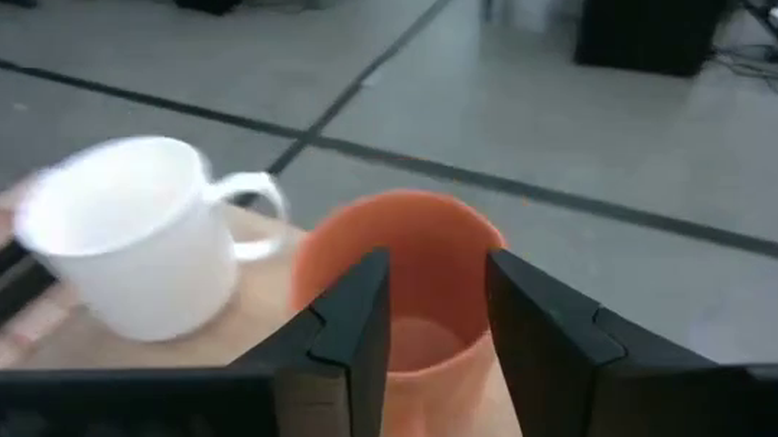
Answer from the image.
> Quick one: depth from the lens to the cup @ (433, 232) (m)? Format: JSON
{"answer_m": 0.204}
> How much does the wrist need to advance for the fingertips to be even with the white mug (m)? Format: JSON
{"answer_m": 0.114}
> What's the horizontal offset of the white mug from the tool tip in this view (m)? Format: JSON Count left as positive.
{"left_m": 0.152}
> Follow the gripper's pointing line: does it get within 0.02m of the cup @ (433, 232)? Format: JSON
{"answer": false}
